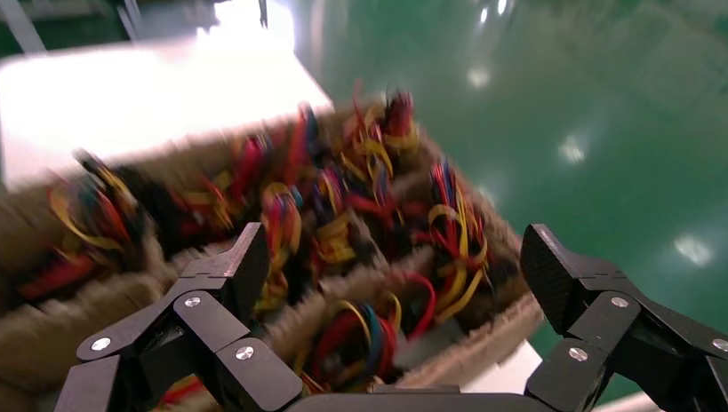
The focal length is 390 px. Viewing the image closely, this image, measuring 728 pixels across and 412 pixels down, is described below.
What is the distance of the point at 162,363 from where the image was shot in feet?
0.301

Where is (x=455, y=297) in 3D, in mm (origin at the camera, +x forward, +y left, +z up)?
(318, -76, -76)

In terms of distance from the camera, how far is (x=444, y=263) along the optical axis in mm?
317

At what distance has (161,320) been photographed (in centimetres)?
9.6

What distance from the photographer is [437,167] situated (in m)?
0.314

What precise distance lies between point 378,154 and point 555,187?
155.6cm

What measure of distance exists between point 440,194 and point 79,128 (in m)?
0.723

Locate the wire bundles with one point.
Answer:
(362, 334)

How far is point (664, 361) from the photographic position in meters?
0.090

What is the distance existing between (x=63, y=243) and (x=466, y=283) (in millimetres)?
338

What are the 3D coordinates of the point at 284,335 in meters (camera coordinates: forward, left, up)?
(0.278, 0.057, -0.093)

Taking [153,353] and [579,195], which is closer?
[153,353]

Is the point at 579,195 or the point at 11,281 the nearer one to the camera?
the point at 11,281

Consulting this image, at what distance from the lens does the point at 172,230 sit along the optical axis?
1.095 feet

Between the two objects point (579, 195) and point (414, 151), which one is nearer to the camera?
point (414, 151)

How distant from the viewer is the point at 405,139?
0.353m

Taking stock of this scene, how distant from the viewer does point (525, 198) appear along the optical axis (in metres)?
1.606

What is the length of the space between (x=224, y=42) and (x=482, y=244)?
34.22 inches
